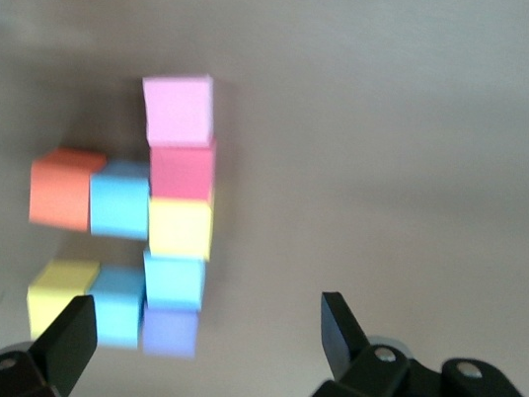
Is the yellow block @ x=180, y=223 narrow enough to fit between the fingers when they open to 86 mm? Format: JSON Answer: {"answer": true}
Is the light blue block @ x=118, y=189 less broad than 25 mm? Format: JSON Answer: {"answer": false}
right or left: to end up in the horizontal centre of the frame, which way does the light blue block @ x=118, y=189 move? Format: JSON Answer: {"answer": "right"}
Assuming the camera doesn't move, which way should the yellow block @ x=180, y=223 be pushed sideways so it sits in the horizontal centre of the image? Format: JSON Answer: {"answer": "right"}
